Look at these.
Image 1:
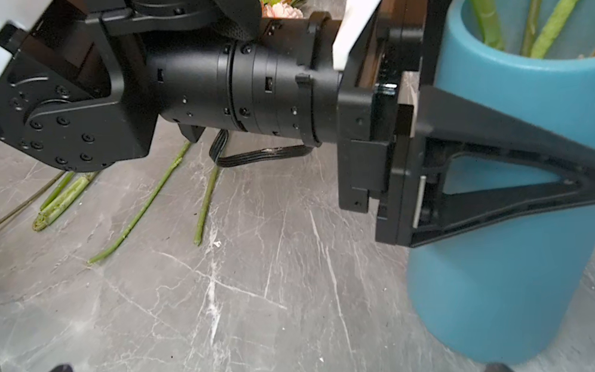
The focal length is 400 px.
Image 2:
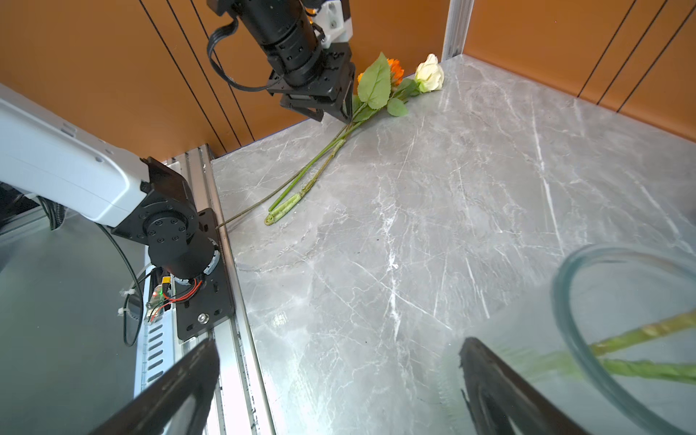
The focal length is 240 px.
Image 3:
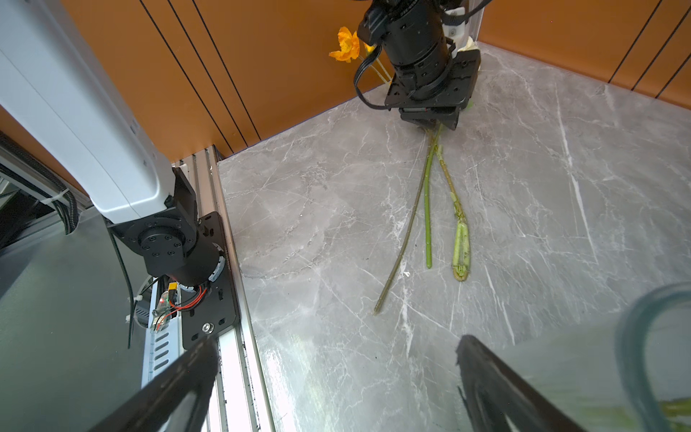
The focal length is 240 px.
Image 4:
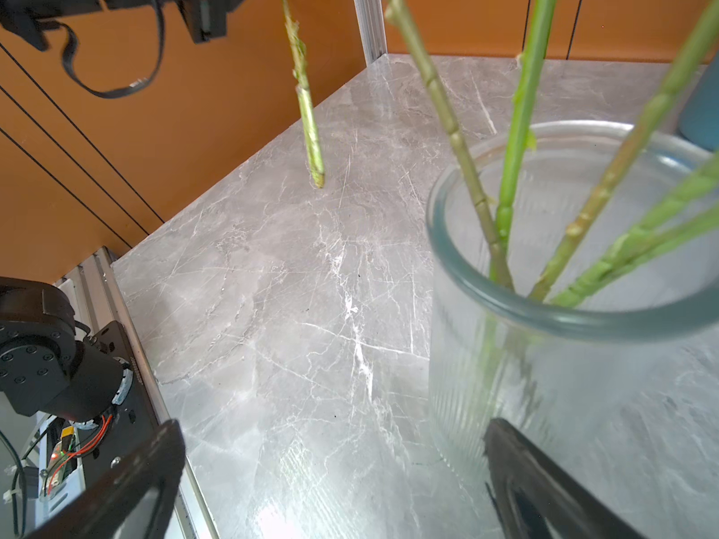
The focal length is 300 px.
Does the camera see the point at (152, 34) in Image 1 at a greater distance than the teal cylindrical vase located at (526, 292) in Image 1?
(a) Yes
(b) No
(b)
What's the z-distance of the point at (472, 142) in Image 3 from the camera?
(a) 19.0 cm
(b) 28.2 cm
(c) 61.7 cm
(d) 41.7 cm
(d)
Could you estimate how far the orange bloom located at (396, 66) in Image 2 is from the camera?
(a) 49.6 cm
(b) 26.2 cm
(a)
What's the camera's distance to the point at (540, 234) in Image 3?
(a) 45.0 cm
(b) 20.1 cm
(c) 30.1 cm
(c)
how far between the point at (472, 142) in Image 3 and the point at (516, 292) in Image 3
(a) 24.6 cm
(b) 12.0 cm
(a)
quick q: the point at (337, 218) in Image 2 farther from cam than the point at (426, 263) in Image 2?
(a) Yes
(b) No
(a)
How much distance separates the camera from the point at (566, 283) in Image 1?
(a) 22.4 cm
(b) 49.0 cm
(a)
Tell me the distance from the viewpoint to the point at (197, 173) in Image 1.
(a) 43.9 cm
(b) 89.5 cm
(a)
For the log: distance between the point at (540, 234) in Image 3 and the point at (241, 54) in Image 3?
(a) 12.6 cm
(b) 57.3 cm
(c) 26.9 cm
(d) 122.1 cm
(b)
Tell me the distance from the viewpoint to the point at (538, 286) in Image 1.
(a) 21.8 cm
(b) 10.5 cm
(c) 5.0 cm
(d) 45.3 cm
(a)
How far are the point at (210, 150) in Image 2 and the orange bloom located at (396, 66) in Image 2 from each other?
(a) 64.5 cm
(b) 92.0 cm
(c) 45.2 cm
(c)
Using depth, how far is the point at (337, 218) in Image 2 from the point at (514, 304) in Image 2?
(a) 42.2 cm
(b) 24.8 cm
(b)
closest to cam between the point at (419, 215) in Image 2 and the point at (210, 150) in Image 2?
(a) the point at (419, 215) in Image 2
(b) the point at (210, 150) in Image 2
(a)
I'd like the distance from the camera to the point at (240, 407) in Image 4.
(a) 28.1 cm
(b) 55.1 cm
(a)
